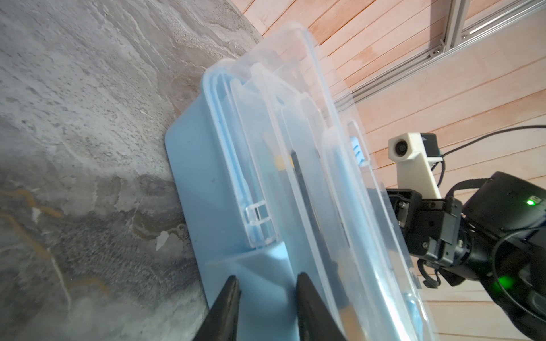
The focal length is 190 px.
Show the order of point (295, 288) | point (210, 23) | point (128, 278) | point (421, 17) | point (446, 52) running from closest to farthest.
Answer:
point (295, 288)
point (128, 278)
point (210, 23)
point (421, 17)
point (446, 52)

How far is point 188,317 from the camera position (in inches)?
5.28

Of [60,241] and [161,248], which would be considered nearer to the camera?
[60,241]

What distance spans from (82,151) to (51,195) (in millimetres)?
28

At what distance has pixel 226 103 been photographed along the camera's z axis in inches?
4.63

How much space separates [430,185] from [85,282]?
322 millimetres

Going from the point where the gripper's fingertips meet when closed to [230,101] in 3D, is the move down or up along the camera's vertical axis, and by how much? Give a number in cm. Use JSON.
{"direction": "up", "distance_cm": 9.4}

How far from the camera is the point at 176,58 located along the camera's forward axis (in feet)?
0.646

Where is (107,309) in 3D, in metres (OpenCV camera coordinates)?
(-0.087, 0.068, 0.104)

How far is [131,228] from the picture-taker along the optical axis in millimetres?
124

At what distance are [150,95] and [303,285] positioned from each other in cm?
17.6

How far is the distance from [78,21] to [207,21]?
167 millimetres

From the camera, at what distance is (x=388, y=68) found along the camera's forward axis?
0.643 metres

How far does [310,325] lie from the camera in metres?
0.065

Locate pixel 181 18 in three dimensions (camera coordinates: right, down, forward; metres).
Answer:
(-0.099, -0.171, 0.221)

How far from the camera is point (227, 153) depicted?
115 millimetres

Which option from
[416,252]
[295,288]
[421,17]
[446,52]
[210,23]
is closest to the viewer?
[295,288]

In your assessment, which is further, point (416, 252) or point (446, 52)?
point (446, 52)

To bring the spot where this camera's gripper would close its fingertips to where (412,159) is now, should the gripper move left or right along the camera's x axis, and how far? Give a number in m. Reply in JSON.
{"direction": "right", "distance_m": 0.186}

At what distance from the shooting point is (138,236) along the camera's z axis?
0.126 m

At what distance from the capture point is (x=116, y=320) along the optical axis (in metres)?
0.105

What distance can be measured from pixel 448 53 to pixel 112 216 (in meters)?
0.867

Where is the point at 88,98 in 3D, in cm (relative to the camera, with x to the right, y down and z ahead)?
(-11.8, -4.8, 12.6)

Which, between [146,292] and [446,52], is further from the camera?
[446,52]

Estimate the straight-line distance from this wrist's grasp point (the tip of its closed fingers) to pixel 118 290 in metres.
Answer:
0.087

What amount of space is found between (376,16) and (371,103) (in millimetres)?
281

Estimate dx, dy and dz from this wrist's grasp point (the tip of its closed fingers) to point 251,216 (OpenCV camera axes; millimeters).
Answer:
(-8, -30, 14)
